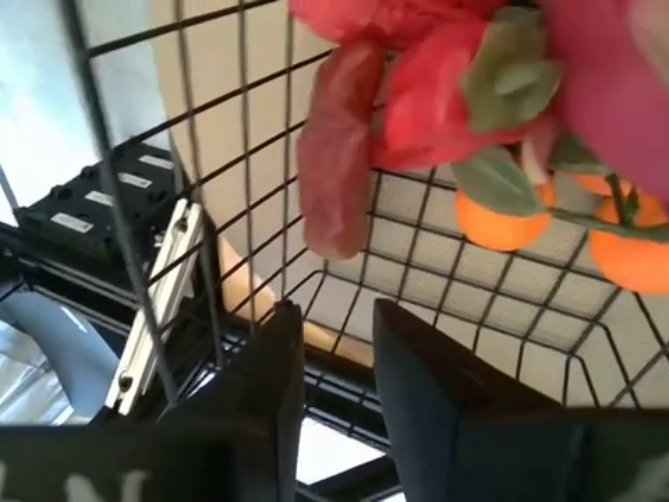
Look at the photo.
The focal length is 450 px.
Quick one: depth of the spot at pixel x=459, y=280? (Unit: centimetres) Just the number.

26.6

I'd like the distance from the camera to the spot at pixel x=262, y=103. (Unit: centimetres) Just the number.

24.0

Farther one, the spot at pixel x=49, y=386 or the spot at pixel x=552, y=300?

spot at pixel x=49, y=386

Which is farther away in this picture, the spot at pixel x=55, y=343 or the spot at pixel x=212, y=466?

spot at pixel x=55, y=343

